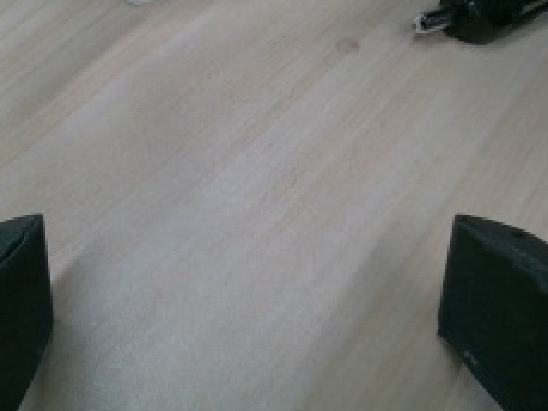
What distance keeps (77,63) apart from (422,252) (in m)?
0.097

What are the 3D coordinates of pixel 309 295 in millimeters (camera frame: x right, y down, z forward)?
(7, 18, 109)

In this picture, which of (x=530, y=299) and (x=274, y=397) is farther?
(x=274, y=397)

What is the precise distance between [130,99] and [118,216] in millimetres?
34

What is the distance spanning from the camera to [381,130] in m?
0.133

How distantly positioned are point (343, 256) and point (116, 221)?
50 mm

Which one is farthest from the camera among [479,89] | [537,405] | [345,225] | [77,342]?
[479,89]

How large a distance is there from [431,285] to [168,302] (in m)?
0.055

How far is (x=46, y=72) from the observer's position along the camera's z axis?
5.06 inches

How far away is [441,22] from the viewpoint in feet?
0.479

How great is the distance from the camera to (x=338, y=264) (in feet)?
0.371

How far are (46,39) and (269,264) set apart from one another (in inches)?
3.42

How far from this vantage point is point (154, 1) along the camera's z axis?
14.6 centimetres

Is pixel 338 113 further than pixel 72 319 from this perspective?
Yes

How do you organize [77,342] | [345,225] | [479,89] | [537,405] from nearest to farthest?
1. [537,405]
2. [77,342]
3. [345,225]
4. [479,89]

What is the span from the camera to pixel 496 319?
0.082 m

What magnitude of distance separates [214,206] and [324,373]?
0.042m

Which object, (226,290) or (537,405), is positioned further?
(226,290)

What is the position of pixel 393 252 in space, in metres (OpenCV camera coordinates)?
(0.025, 0.010, 0.116)

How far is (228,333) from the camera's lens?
10.2 centimetres

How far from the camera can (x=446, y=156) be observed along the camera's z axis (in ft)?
0.430

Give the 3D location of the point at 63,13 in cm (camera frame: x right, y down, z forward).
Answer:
(-5.9, -5.5, 14.0)

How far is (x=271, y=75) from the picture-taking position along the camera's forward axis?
13.7 cm
